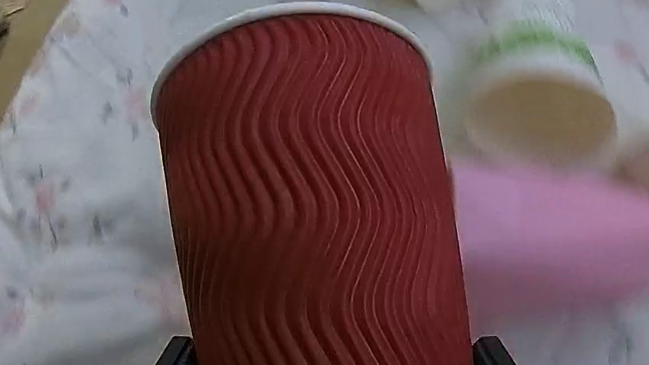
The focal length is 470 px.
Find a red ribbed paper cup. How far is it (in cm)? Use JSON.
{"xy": [309, 188], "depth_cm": 9.3}
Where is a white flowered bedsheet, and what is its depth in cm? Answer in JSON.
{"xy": [67, 178], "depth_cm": 26.3}
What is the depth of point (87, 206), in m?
0.255
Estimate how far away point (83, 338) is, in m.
0.224
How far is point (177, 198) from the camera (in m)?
0.106
